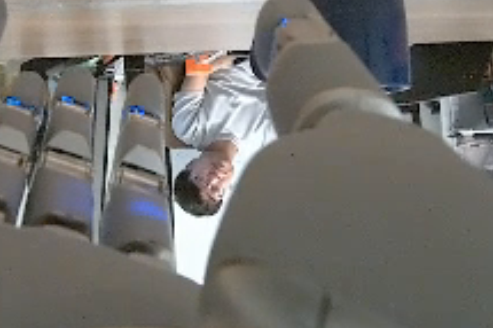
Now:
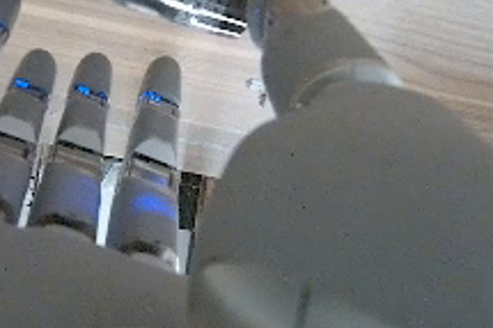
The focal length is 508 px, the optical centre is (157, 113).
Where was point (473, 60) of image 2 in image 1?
out of view
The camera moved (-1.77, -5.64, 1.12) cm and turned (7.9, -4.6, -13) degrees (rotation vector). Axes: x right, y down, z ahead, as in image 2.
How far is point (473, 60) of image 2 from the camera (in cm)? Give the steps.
Same point in image 1: out of view, so can't triangulate
Depth: about 20.1 cm
